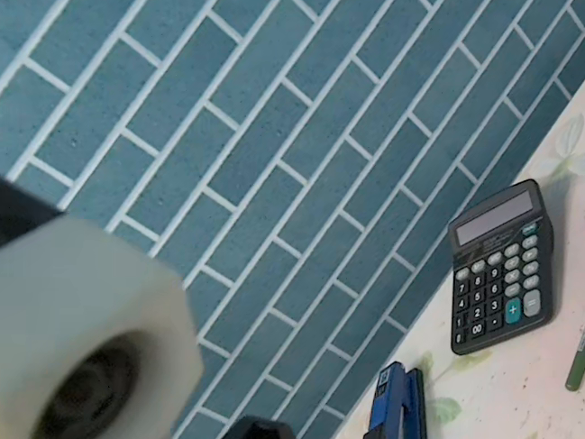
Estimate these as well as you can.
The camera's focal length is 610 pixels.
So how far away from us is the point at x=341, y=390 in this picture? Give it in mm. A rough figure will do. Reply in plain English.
In this image, the depth of the point at x=341, y=390 is roughly 735 millimeters.

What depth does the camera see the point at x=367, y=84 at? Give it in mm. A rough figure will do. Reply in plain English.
The point at x=367, y=84 sits 664 millimeters from the camera.

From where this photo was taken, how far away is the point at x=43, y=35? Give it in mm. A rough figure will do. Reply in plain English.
The point at x=43, y=35 appears at a camera distance of 600 millimeters.

